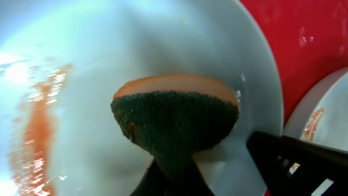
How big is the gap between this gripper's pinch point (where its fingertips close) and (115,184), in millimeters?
37

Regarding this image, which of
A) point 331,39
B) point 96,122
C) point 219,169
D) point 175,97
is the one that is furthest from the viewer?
point 331,39

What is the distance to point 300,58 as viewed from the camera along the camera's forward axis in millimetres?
138

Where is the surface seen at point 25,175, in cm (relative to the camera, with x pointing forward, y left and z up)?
(8.5, 7.3, -3.7)

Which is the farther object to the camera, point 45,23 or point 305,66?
point 305,66

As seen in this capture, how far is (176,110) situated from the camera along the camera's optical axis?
0.070 m

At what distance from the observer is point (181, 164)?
0.073m

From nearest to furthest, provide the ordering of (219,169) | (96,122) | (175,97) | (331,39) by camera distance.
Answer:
1. (175,97)
2. (96,122)
3. (219,169)
4. (331,39)

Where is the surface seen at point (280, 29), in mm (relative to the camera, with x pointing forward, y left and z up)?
(126, -76, 50)

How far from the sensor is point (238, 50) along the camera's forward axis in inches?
4.14

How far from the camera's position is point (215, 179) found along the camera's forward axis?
12.5cm

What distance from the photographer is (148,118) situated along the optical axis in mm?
71

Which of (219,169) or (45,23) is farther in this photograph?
(219,169)

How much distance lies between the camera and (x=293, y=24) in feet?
0.423

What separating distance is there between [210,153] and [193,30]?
0.080 meters

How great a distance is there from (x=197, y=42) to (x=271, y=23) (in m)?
0.064

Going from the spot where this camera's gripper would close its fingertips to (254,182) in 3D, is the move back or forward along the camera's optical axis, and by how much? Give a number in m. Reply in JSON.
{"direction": "forward", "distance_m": 0.027}

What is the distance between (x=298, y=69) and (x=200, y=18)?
0.325 feet

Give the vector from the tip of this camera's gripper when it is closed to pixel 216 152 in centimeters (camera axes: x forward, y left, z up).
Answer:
(2.7, -3.0, -0.4)

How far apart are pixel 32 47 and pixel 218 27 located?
9.1 cm

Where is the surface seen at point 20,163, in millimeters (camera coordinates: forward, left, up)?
(84, 73, -31)

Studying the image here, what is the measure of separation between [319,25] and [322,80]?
0.148 ft

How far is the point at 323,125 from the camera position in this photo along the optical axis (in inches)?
6.49

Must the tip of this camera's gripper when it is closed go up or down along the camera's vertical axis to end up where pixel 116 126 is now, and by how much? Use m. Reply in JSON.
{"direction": "up", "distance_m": 0.019}

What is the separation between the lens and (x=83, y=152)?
90 millimetres
